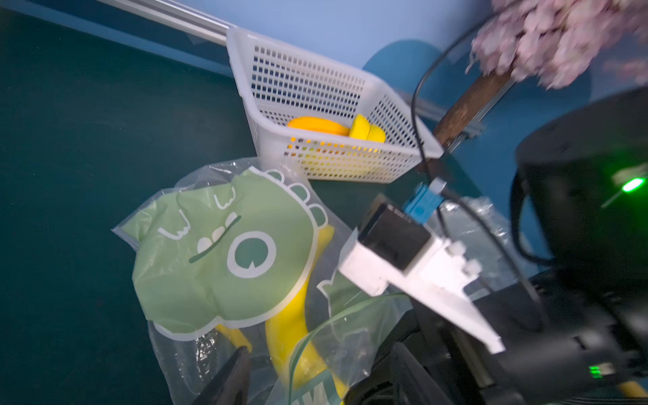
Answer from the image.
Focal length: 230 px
How far must the end effector move forward until its tips are level with the yellow banana at pixel 318,124? (in cm) Answer in a sentence.
=> The approach depth from the fingertips to the yellow banana at pixel 318,124 is about 39.2 cm.
To point directly at the yellow banana at pixel 318,124, which way does the arm need to shift in the wrist camera view, upward or downward? Answer in a sentence.
=> In this camera frame, the fingers aim at the yellow banana at pixel 318,124 once they move up.
how far left-right is the yellow banana at pixel 318,124 relative to the hand
(in cm) Answer in a sentence.
=> The TCP must translate sideways to align with the yellow banana at pixel 318,124, by 0.6 cm left.
